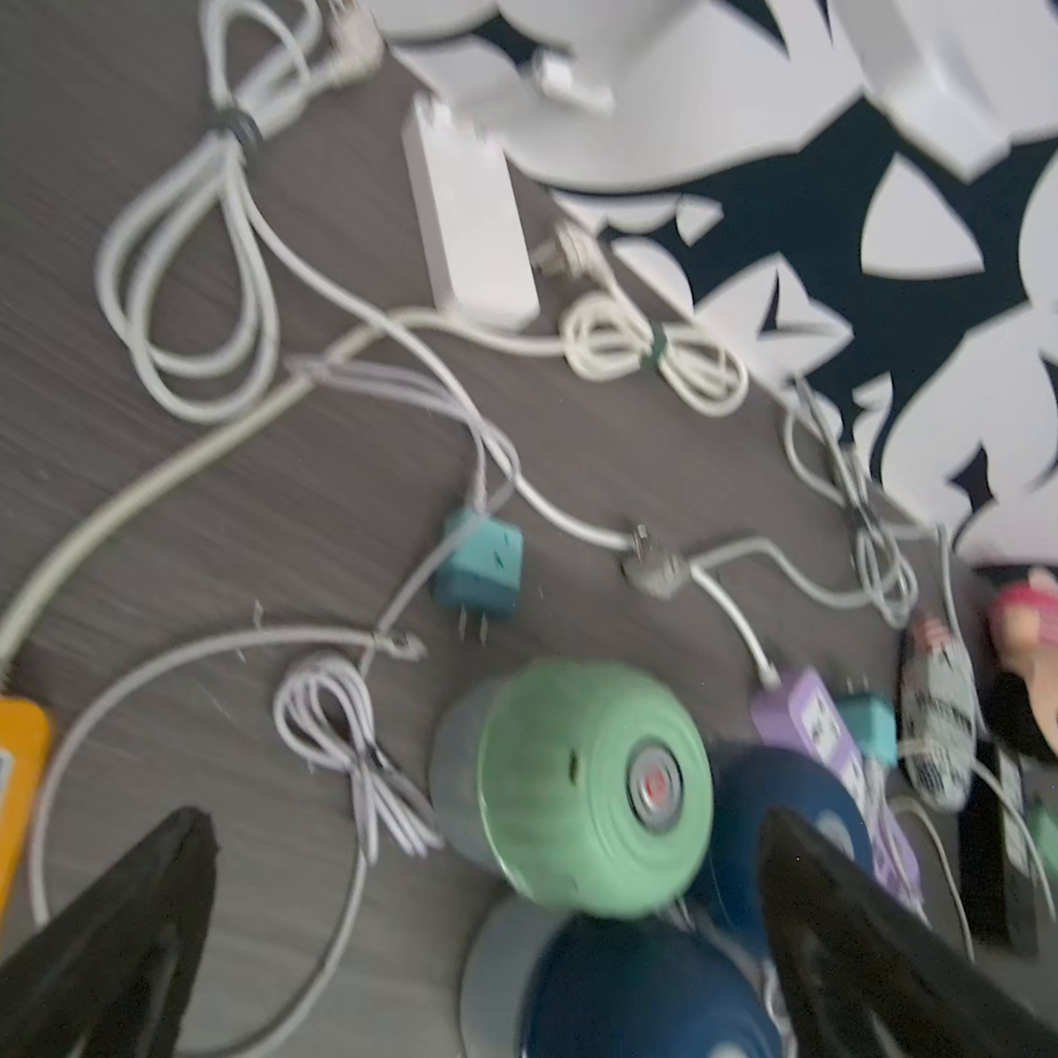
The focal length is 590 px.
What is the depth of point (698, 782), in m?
0.22
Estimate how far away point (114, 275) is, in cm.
26.9
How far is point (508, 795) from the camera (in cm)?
22.2
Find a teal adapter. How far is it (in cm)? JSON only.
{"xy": [477, 562], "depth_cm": 30.7}
